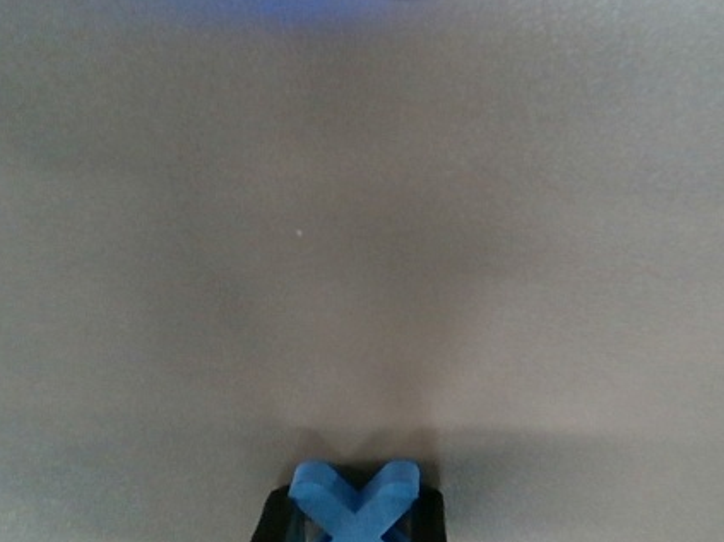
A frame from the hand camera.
Q: the camera and pixel 652,366 less than 6 centimeters apart?
A: No
Q: Next, the distance between pixel 615,377 and pixel 250,416. Round it.
A: 8 centimeters
Q: Camera distance of pixel 382,335? Round it.
A: 13 centimeters
Q: Along the viewing direction, how far away is pixel 649,89? Round it.
A: 11 centimeters
Q: Does pixel 228,31 appear deeper in the image than pixel 250,416?
A: No
Q: Taking 31 centimeters as the threshold, is pixel 444,294 beyond it from the camera?
A: No
Q: For this image, determine the depth of pixel 615,377. Round it.
A: 14 centimeters
Q: What is the direct line distance between pixel 652,366 and pixel 649,89? Round it.
A: 6 centimeters
